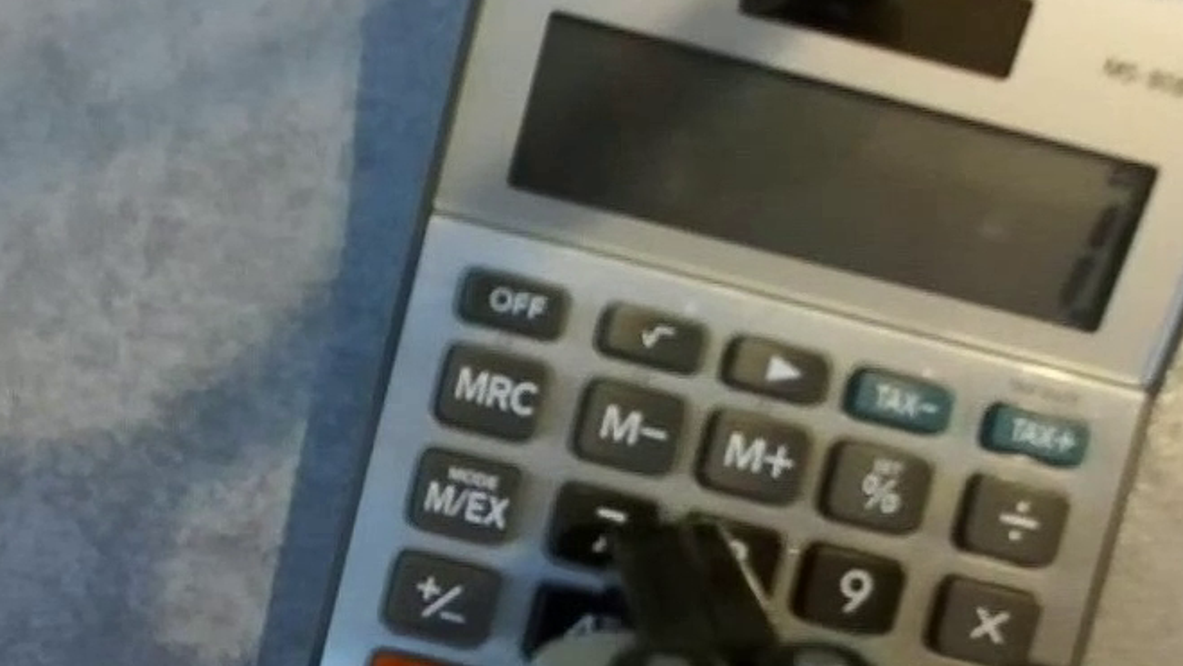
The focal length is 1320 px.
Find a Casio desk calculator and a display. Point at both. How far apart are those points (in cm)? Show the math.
Casio desk calculator: pixel (855, 126), depth ≈ 17.3 cm
Display: pixel (727, 149), depth ≈ 17.3 cm
Difference across the image ≈ 1.7 cm
Depth difference = 17.3 - 17.3 = 0.0 cm
Distance = sqrt(difference across the image^2 + depth difference^2) = sqrt(1.7^2 + 0.0^2) = 1.7 cm
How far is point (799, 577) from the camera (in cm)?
17.9
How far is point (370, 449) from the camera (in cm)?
17.6
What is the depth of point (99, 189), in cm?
18.8
